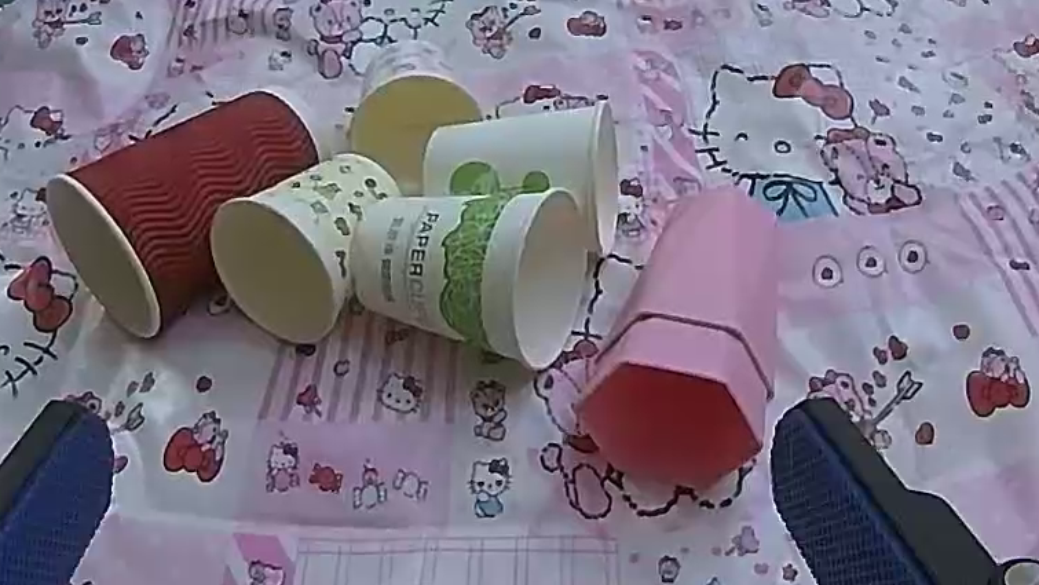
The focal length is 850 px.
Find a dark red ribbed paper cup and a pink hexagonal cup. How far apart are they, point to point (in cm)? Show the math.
Dark red ribbed paper cup: at (134, 216), depth ~ 35.0 cm
Pink hexagonal cup: at (677, 397), depth ~ 26.8 cm
Difference across the image ~ 21.8 cm
Depth difference = 35.0 - 26.8 = 8.2 cm
Distance = sqrt(difference across the image**2 + depth difference**2) = sqrt(21.8**2 + 8.2**2) = 23.3 cm
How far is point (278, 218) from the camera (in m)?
0.340
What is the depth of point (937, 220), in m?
0.358
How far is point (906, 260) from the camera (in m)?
0.348
